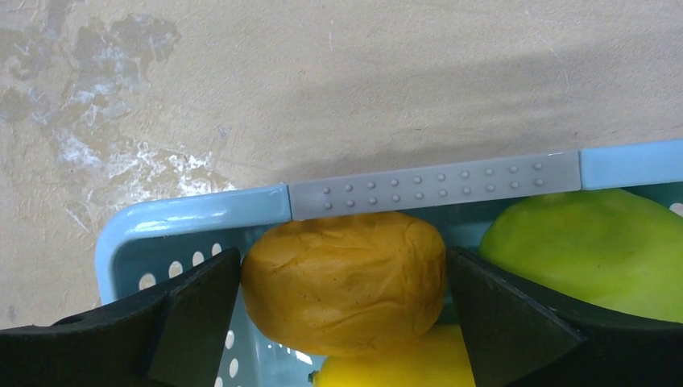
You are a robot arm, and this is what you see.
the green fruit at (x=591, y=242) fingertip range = 89 mm
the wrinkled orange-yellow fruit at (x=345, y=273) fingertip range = 15 mm
